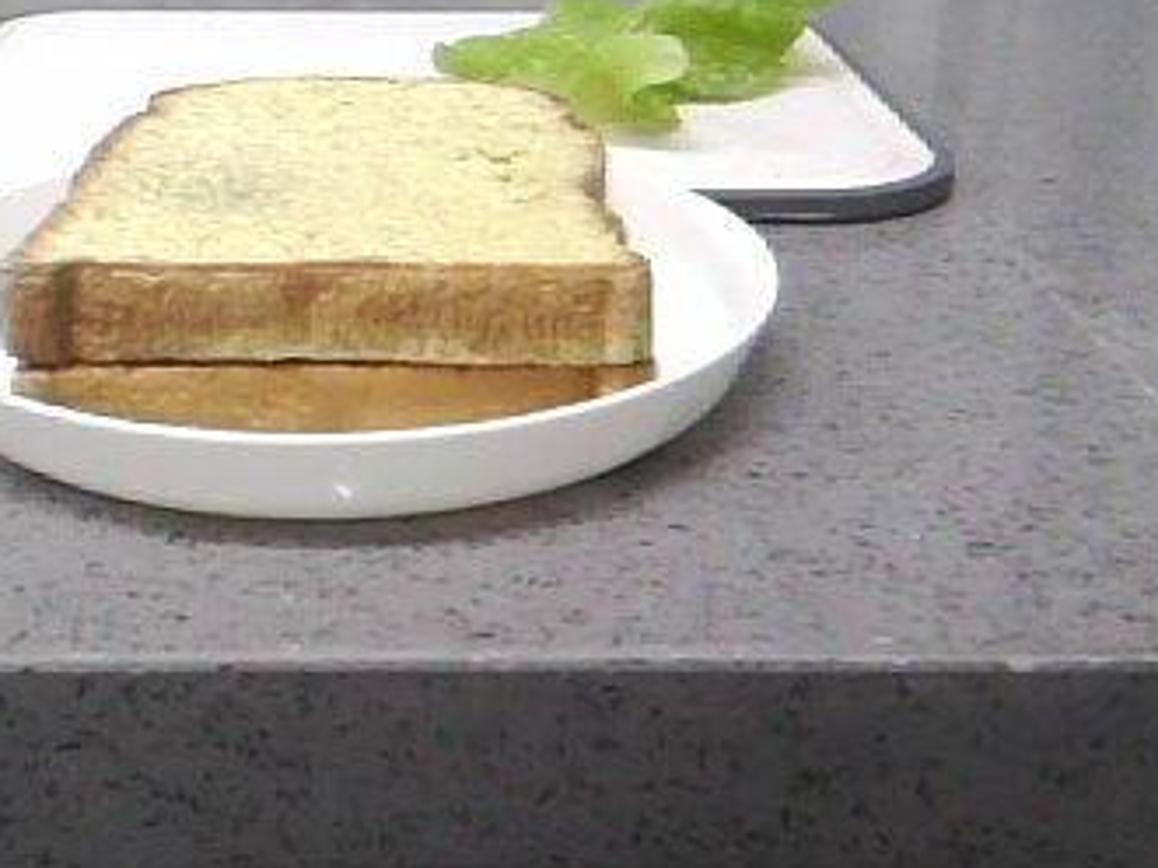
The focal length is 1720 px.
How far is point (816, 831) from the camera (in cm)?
27.0
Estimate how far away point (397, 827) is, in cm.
27.1
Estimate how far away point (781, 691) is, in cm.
26.1
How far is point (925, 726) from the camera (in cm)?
26.3
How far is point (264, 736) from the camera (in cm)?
26.3
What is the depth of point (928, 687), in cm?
26.0
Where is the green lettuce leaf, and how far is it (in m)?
(718, 29), 0.547 m
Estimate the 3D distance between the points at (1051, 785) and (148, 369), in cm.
16.5
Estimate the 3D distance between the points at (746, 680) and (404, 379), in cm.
8.4
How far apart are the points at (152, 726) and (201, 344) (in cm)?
7.3
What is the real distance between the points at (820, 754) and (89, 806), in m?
0.113
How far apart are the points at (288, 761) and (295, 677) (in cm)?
1.4
